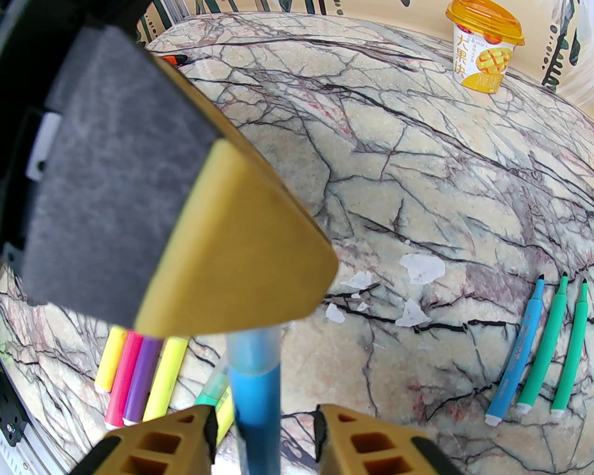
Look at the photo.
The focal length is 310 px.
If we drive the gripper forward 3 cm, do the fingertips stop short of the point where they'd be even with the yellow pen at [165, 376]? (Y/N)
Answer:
Y.
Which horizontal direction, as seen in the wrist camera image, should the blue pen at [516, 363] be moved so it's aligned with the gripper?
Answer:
Left.
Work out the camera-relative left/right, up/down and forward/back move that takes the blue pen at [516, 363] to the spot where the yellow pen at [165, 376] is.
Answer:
24.8 cm left, 1.4 cm down, 5.8 cm forward.
